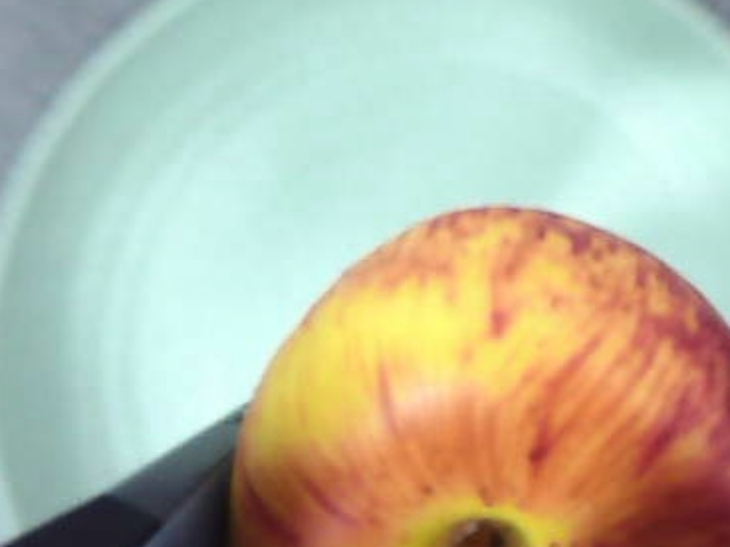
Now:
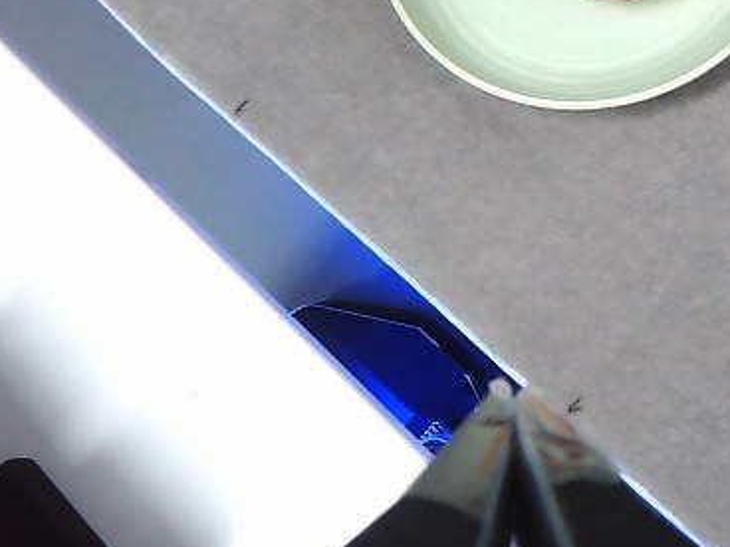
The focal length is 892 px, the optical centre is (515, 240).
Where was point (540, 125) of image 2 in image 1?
out of view
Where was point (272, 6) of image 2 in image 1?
out of view
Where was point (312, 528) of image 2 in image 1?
out of view
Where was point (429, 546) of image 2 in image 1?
on the gripper
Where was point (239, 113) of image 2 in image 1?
out of view
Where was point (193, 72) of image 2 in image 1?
out of view
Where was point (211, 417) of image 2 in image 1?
out of view
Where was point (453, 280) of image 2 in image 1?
out of view
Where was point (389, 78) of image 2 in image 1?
out of view
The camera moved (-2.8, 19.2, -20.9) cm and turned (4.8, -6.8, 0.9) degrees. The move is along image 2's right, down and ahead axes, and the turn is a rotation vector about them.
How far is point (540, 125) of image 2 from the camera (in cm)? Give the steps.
In image 1: out of view, so can't triangulate
Depth by eye ≈ 41.8 cm
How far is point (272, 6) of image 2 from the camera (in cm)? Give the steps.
In image 1: out of view, so can't triangulate
Depth by eye ≈ 45.1 cm
